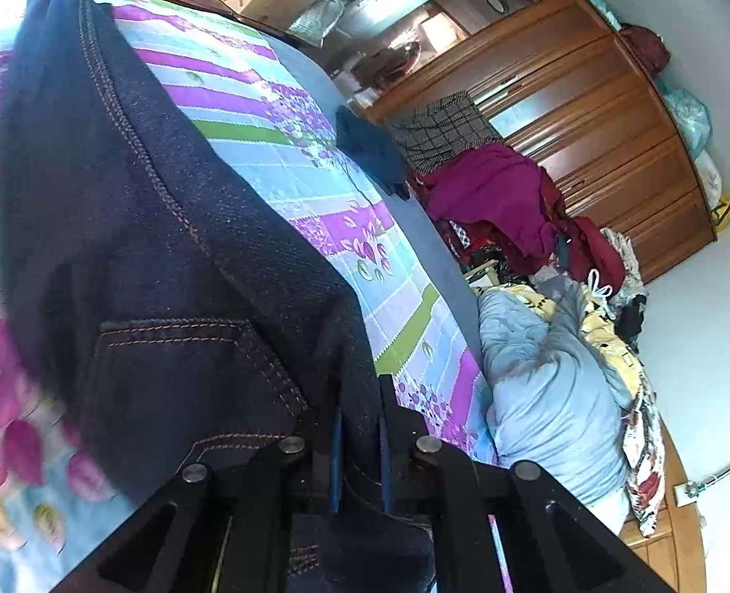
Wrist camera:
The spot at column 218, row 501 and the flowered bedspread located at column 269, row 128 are 0.605 meters apart.
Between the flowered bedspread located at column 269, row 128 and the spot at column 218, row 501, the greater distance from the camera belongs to the flowered bedspread located at column 269, row 128.
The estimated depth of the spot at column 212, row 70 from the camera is 0.461 meters.
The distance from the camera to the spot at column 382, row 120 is 1.618 meters.
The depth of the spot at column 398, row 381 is 0.486 meters.
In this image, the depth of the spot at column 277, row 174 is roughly 0.478 meters.
